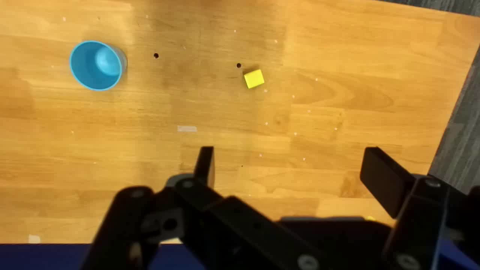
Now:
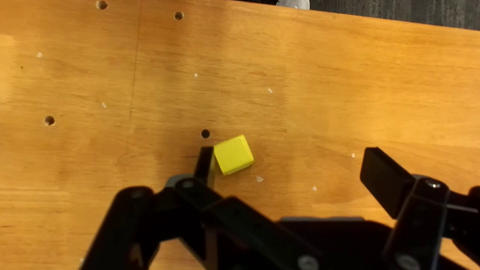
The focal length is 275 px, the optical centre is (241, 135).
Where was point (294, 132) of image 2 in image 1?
[286, 66]
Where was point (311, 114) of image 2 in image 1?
[297, 56]
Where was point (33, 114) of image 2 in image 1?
[147, 52]
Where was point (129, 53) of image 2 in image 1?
[197, 16]
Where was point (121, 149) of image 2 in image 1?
[194, 72]
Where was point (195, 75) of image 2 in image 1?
[234, 31]
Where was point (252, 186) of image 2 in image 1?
[261, 94]
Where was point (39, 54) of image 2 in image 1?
[147, 16]
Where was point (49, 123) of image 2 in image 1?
[156, 57]
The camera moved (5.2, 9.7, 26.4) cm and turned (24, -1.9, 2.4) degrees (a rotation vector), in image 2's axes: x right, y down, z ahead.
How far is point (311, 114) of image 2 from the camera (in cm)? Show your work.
Match in image 1: (297, 56)
Lens distortion: small
Corrected for the turn = (297, 56) rotated by (-24, 1.9, -2.4) degrees = (304, 171)
Disparity in y = 171 − 114 = 57 px
Pixels from centre = 171 − 135 = 36 px
Depth = (focal length × move down − pixels from centre × move ahead) / disparity = (275 × 9.7 − 36 × 26.4) / 57 = (2667.5 − 950.4) / 57 = 1717.1 / 57 = 30.1 cm
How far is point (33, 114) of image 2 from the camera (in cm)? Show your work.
Match in image 1: (147, 52)
Lens distortion: small
Corrected for the turn = (147, 52) rotated by (-24, 1.9, -2.4) degrees = (159, 174)
Disparity in x = 159 − 33 = 126 px
Pixels from centre = 159 − 241 = -82 px
Depth = (focal length × move right − pixels from centre × move ahead) / disparity = (275 × 5.2 − (-82) × 26.4) / 126 = (1430 − (-2164.8)) / 126 = 3594.8 / 126 = 28.5 cm
